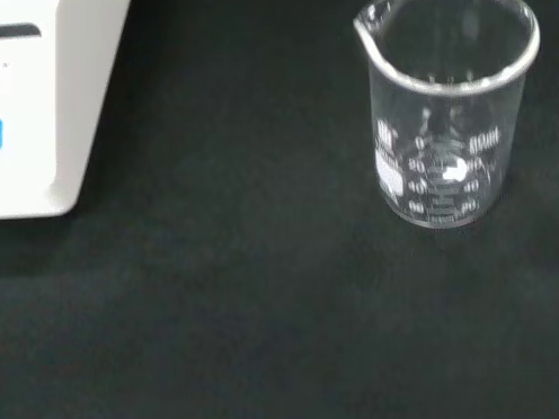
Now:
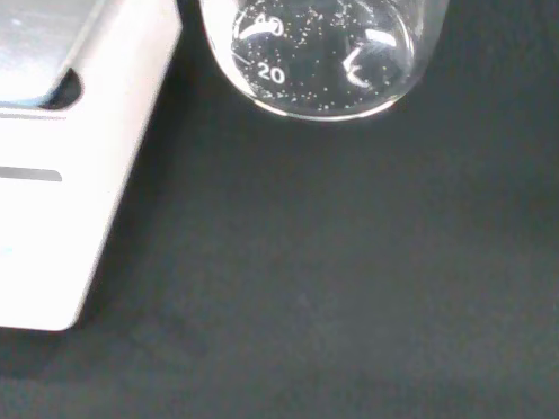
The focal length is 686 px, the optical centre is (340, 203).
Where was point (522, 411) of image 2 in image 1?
out of view
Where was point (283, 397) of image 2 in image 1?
[341, 254]
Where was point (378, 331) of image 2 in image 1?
hidden
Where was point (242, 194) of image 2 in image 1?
[255, 48]
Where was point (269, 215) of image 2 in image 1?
[291, 66]
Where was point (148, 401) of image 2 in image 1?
[181, 280]
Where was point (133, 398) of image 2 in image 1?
[163, 278]
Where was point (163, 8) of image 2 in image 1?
out of view
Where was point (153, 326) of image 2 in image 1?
[174, 199]
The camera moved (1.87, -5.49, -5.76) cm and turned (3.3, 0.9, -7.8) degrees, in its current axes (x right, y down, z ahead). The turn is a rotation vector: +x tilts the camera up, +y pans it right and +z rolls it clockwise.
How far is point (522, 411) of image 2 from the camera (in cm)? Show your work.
Same point in image 1: out of view, so can't triangulate
Estimated depth ≈ 31.4 cm
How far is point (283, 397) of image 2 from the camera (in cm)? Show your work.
Same point in image 1: (341, 254)
Lens distortion: small
Corrected for the turn = (341, 254) rotated by (-3.3, -0.9, 7.8) degrees = (321, 293)
Disparity in y = 293 - 397 = -104 px
Pixels from centre = 293 - 203 = 90 px
Depth = (focal length · move down - pixels from centre · move ahead) / disparity = (686 · (-5.49) - 90 · (-5.76)) / (-104) = (-3766.14 - (-518.4)) / (-104) = -3247.74 / (-104) = 31.2 cm
